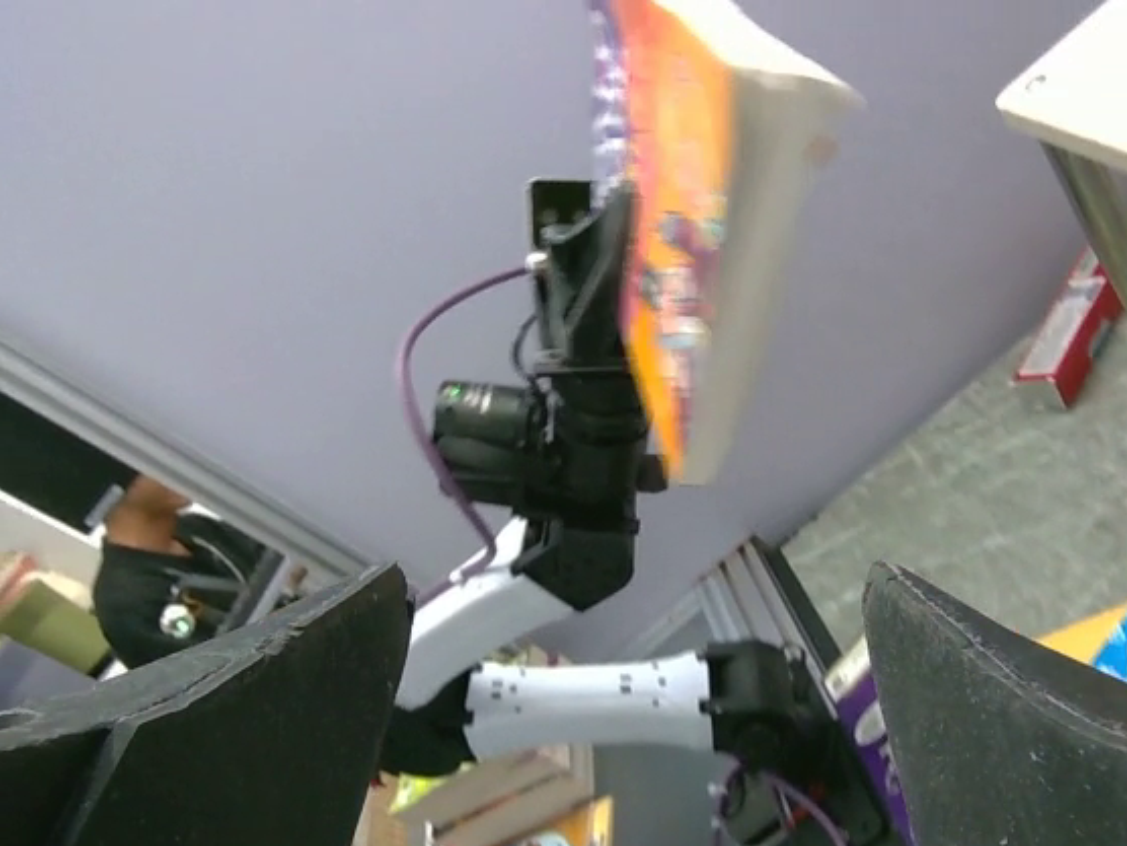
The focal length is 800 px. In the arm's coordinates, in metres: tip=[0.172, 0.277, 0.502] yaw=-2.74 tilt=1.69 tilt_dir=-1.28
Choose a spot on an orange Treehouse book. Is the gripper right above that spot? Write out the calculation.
Orange Treehouse book: at (712, 116)
Spot straight below the gripper: below the image
Offset right in the image ~ 0.047 m
Offset up in the image ~ 0.108 m
Image right, in the arm's axes = (cos(yaw), sin(yaw)) = (cos(-2.74), sin(-2.74)) = (-0.920, -0.391)
Image up, in the arm's axes = (-sin(yaw), cos(yaw)) = (0.391, -0.920)
Move = offset right * image right + offset up * image up = 0.047 * (-0.920, -0.391) + 0.108 * (0.391, -0.920) = (-0.001, -0.118) m
Goal = tip + move = (0.172, 0.277) + (-0.001, -0.118) = (0.171, 0.159) m
Length of the move = sqrt((-0.001)**2 + (-0.118)**2) = 0.118 m
Lined up (within 0.02 m)? 0.118 >= 0.02, so no
